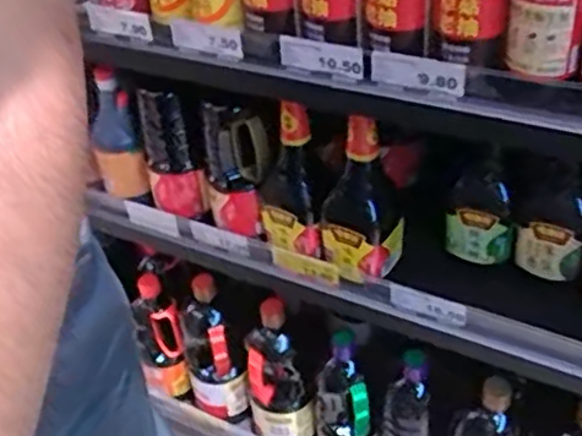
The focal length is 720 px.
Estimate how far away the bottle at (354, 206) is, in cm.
82.9
